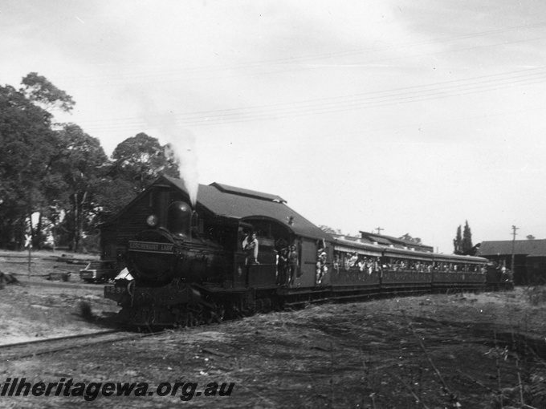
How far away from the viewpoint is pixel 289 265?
1777 cm

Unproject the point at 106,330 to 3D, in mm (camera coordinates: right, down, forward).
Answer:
(-3977, 3022, 14004)

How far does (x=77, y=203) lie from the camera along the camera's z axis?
56.4 metres

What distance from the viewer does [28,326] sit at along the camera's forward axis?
45.5ft

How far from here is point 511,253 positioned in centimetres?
6530

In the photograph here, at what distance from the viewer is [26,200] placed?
3940cm

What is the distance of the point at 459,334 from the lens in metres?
12.5

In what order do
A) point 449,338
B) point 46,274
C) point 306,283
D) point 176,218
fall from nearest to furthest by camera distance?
point 449,338 < point 176,218 < point 306,283 < point 46,274

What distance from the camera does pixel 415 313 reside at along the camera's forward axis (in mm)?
18081

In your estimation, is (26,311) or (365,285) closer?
(26,311)

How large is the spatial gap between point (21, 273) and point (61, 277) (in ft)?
6.70

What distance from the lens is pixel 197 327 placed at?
45.0ft

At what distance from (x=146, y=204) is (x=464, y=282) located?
22327 mm

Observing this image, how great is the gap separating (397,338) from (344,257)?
1292 cm

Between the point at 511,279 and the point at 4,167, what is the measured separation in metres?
39.8

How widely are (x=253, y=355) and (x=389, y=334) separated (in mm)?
3882

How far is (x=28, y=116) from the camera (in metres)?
39.4

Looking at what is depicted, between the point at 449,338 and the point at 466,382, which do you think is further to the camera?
the point at 449,338

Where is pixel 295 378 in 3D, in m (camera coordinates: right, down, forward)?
(0.32, 2.47, 8.20)

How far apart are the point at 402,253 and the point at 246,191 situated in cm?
987

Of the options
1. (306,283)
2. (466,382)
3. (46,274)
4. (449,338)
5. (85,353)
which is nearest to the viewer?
(466,382)

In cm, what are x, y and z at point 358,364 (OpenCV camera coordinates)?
(133, 249, 901)

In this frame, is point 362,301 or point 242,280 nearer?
point 242,280
